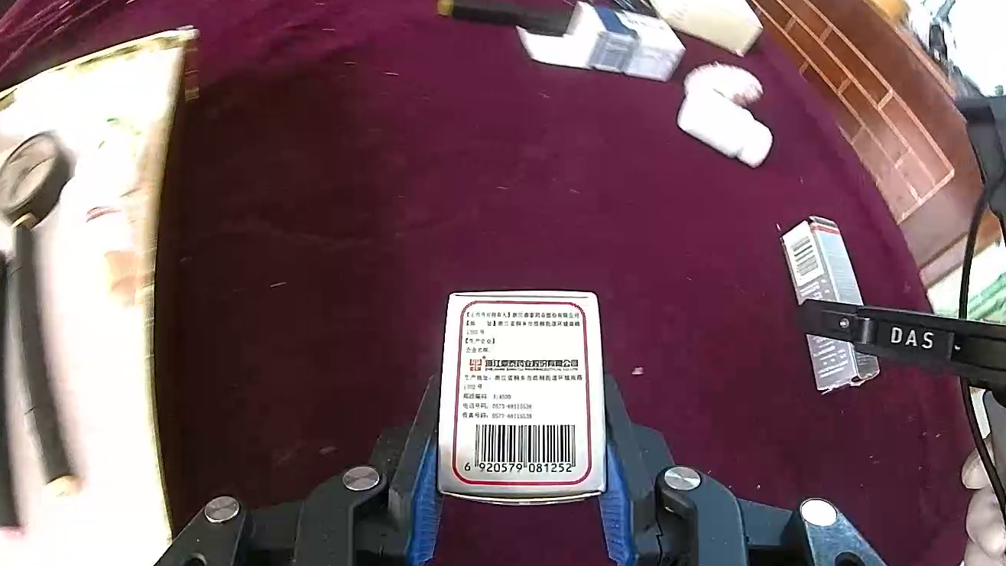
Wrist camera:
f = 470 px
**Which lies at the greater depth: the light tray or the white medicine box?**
light tray

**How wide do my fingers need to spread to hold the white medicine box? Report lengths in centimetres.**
3.4

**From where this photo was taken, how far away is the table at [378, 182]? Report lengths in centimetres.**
21.8

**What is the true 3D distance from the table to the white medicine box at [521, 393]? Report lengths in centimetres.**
15.8

